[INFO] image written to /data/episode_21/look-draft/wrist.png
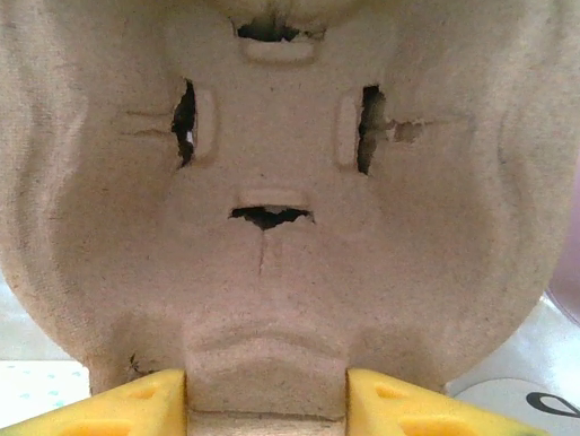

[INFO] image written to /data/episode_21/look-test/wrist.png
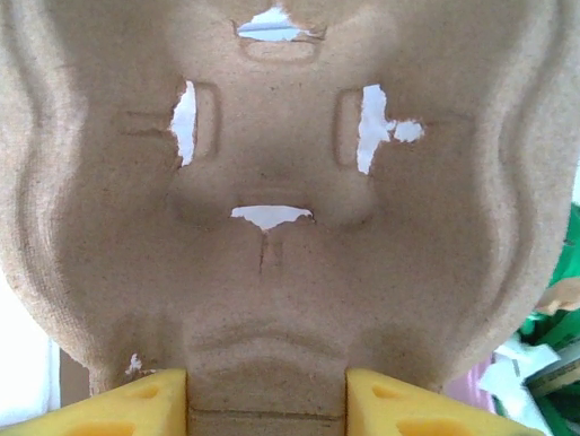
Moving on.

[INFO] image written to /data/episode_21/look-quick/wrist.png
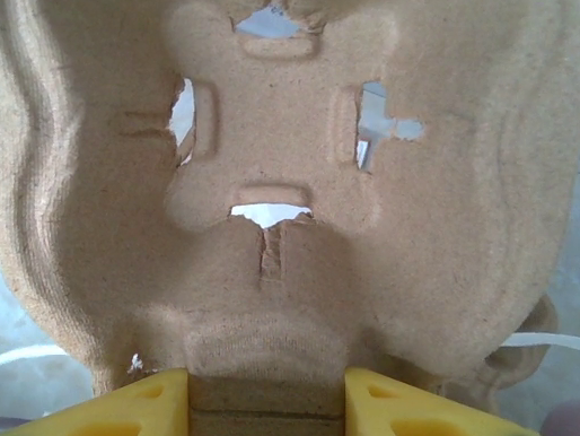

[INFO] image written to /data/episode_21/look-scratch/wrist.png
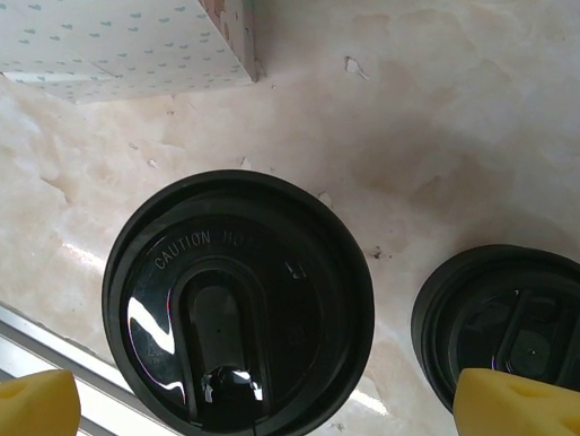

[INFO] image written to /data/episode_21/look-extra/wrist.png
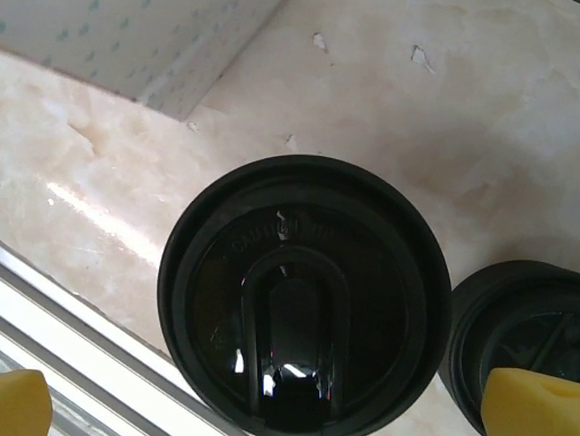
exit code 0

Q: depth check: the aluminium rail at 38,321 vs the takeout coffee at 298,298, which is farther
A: the aluminium rail
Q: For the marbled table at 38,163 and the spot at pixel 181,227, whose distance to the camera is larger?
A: the marbled table at 38,163
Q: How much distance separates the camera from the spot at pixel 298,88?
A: 237 millimetres
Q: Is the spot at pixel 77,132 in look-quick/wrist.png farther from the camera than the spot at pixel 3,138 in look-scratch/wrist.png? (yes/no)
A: no
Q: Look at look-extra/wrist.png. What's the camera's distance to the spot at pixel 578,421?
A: 70 millimetres
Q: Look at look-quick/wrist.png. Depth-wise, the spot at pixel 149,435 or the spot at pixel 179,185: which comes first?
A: the spot at pixel 149,435
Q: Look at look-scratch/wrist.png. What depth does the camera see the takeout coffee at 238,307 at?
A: 124 millimetres
